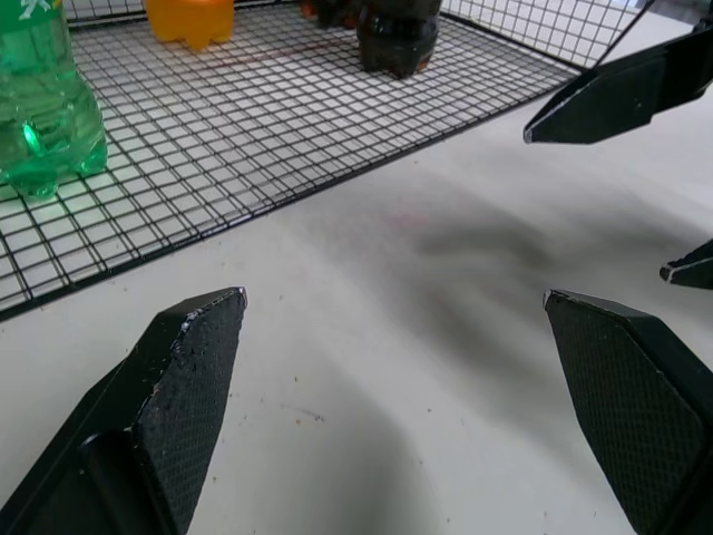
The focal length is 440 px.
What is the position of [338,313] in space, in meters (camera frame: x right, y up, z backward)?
(-0.007, -0.016, -0.160)

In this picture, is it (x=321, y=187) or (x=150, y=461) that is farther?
(x=321, y=187)

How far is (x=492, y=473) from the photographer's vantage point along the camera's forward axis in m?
0.12

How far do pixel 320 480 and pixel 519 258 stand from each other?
128 mm

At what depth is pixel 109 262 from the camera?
16.8cm

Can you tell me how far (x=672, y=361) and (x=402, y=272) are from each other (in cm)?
11.9

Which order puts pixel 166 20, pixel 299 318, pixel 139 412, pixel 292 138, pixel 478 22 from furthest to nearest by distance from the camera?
pixel 478 22 > pixel 166 20 > pixel 292 138 > pixel 299 318 > pixel 139 412

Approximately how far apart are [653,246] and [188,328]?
0.721ft

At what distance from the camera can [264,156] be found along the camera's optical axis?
0.760 ft

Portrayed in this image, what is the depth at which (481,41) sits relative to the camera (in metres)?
0.40

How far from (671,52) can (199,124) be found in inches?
8.71

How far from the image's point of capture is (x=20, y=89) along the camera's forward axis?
16.1cm

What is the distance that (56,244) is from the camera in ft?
0.56

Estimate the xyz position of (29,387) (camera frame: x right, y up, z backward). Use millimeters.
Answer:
(-95, -34, -126)

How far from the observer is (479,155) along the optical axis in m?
0.26

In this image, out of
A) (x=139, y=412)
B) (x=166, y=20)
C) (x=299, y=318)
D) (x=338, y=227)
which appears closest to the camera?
(x=139, y=412)

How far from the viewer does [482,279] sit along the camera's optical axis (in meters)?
0.18

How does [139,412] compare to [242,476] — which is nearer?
[139,412]

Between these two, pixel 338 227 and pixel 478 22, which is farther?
pixel 478 22

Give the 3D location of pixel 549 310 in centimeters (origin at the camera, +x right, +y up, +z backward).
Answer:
(4.5, -1.0, -10.3)

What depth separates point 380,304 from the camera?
0.542 feet

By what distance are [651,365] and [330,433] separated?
0.09 metres

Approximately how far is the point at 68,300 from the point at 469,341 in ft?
0.46
